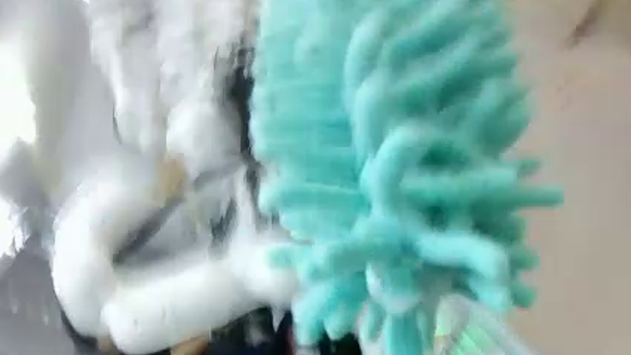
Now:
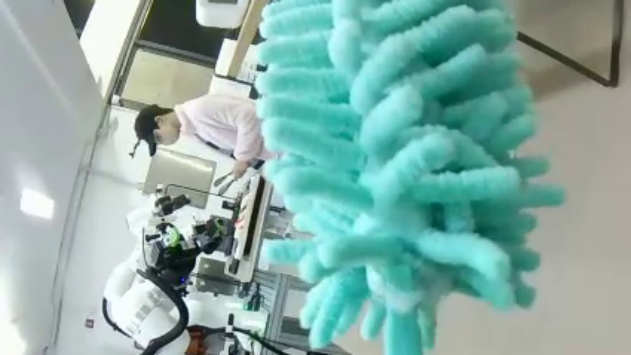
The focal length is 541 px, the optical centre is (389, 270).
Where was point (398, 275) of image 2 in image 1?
moved
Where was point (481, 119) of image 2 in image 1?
moved
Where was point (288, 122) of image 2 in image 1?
moved
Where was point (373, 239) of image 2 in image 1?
moved
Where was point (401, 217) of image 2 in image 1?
moved
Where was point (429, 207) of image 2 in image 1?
moved
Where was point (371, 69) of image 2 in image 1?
moved
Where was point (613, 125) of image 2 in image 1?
out of view
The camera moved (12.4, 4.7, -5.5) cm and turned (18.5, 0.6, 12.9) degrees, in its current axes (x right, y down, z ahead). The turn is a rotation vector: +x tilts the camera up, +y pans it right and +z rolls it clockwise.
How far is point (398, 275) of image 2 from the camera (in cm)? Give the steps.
In image 1: it moved, so can't triangulate
Depth by eye ≈ 11.4 cm
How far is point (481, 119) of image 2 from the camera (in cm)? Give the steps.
In image 1: it moved, so can't triangulate
Depth by eye ≈ 11.9 cm
